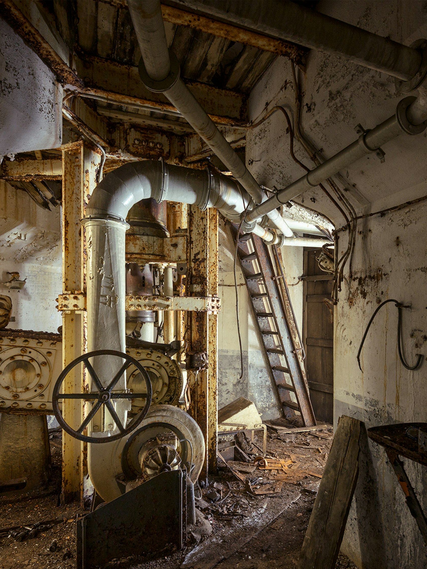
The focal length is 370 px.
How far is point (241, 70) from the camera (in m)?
2.756
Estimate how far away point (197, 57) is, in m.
2.638
